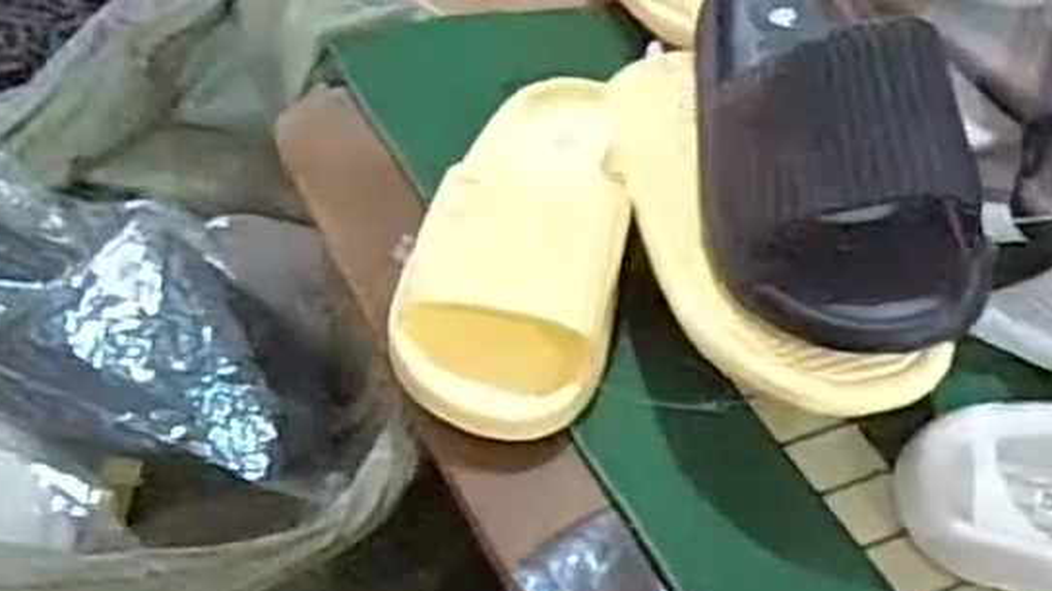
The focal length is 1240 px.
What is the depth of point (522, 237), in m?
0.579
